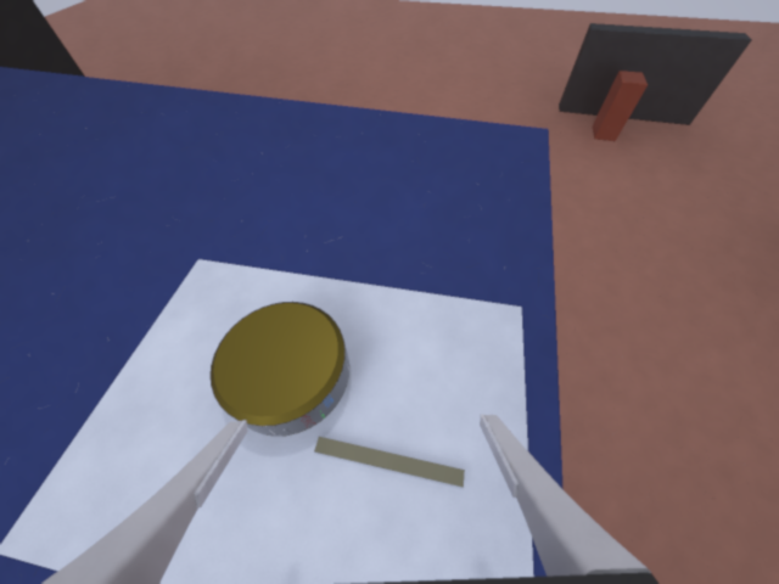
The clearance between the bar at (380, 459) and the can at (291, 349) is 0.7cm.
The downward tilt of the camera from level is 55°.
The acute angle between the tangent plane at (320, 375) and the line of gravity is 90°.
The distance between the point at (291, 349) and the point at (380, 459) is 8.7cm.
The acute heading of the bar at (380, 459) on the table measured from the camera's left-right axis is 12°.
